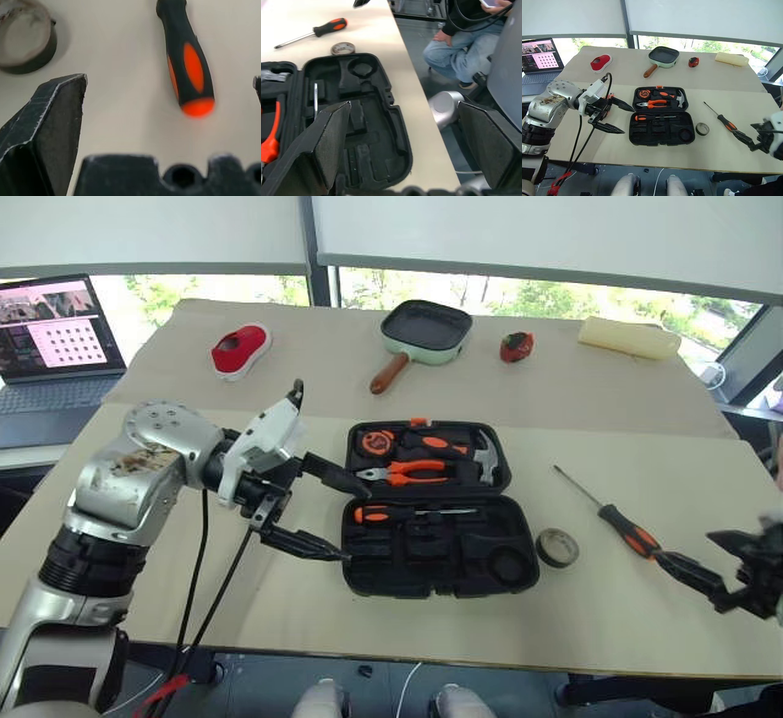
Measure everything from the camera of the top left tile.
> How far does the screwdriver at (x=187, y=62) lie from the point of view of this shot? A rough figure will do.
approx. 18cm
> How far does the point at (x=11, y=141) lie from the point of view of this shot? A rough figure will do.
approx. 6cm
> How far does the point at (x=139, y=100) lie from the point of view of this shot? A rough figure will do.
approx. 19cm
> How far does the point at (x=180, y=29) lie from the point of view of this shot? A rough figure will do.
approx. 19cm
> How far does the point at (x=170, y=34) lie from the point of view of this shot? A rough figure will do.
approx. 19cm
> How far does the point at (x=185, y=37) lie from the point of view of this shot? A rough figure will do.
approx. 18cm
